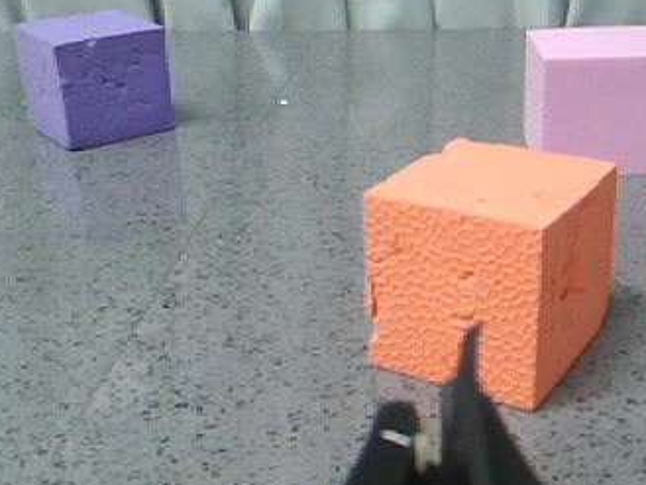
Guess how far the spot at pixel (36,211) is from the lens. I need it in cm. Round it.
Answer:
Looks like 46 centimetres.
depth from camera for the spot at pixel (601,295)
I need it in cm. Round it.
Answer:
Roughly 32 centimetres from the viewpoint.
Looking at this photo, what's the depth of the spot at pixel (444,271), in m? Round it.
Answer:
That's 0.28 metres.
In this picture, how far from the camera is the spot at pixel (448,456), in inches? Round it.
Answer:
Depth: 4 inches.
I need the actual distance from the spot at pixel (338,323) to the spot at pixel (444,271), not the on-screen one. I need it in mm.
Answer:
My estimate is 69 millimetres.
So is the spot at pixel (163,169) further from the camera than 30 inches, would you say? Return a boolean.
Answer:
False
